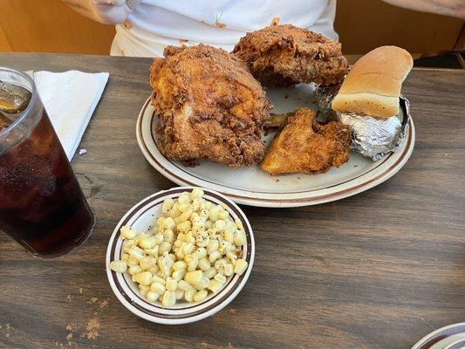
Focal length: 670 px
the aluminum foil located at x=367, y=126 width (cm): 6.9
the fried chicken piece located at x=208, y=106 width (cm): 11.6
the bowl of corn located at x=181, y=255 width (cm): 12.6
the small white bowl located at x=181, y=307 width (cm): 12.2
